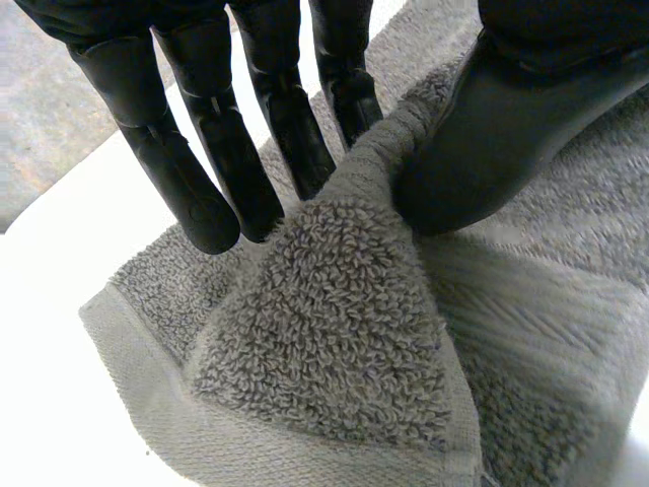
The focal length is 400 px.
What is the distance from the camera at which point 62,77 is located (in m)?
0.555

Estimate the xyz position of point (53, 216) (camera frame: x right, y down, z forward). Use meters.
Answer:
(-0.336, -0.037, 0.487)

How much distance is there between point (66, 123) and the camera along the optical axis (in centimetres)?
57.7

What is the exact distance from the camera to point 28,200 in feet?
1.928

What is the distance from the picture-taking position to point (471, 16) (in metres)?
0.213

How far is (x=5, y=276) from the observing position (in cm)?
43.1

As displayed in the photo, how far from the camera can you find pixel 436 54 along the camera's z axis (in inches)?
8.25

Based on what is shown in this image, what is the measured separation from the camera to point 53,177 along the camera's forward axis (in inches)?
23.36

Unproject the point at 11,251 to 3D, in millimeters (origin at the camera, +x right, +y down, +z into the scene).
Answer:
(-383, 5, 481)

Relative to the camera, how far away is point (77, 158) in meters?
0.600

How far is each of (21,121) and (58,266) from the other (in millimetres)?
307

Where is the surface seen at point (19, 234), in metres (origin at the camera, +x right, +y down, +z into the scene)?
(-0.394, -0.015, 0.508)

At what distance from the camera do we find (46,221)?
48.6 centimetres

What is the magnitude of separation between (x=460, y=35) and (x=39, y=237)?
0.487 m
